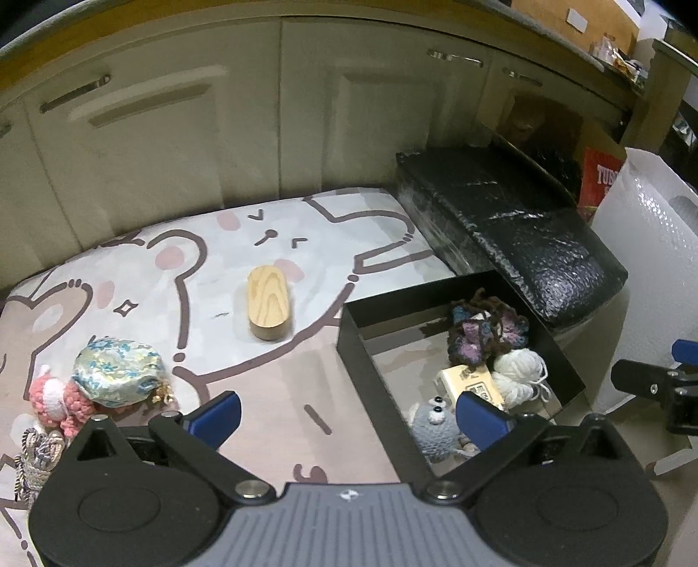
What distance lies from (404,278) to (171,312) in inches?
11.50

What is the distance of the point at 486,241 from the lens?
36.9 cm

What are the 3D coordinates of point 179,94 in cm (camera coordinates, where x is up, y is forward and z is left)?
(27.9, 29.5, 21.1)

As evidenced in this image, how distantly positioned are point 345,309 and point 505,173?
0.394 meters

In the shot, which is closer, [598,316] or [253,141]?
[253,141]

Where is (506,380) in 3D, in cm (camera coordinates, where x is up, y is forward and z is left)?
(-6.2, 29.5, -15.8)

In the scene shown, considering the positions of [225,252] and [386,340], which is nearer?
[386,340]

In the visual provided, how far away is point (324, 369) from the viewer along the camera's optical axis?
0.322m

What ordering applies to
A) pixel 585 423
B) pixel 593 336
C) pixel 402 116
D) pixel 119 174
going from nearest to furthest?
1. pixel 585 423
2. pixel 119 174
3. pixel 402 116
4. pixel 593 336

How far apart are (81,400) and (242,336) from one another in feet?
0.618

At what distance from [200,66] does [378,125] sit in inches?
11.16

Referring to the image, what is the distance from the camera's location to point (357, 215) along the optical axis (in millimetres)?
485

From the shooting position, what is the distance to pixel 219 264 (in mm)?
398

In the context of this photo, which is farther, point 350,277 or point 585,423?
point 350,277

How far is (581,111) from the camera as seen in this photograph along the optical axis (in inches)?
19.91

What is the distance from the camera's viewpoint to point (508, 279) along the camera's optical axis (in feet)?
1.126

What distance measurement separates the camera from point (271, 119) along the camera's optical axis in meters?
0.380

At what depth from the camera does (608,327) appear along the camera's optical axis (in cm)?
45.1

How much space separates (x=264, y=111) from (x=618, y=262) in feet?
1.867

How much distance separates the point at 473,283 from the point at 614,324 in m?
0.346

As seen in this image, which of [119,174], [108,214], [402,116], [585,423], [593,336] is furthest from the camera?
[593,336]

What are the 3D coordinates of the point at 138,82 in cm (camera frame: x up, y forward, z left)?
(28.6, 25.3, 25.3)

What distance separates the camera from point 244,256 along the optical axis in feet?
1.353
